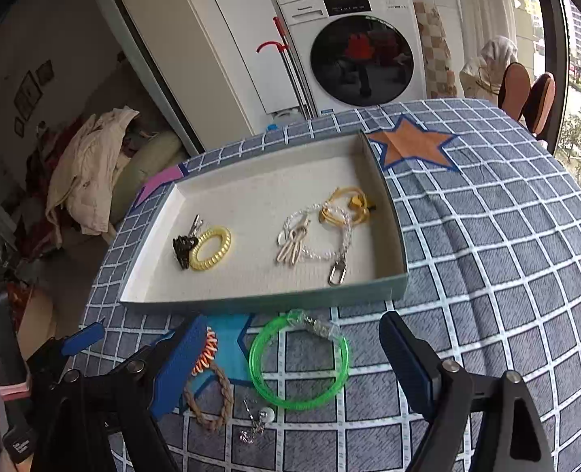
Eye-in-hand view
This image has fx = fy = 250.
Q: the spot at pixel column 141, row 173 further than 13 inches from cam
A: Yes.
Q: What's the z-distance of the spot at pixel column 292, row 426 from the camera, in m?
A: 0.136 metres or so.
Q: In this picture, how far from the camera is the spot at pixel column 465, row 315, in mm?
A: I'd say 144 millimetres.
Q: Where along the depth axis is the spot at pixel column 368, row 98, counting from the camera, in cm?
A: 106.2 centimetres or so.
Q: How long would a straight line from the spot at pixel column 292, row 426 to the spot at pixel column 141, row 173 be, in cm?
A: Roughly 96.8 centimetres.
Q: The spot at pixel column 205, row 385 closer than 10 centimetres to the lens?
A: No.
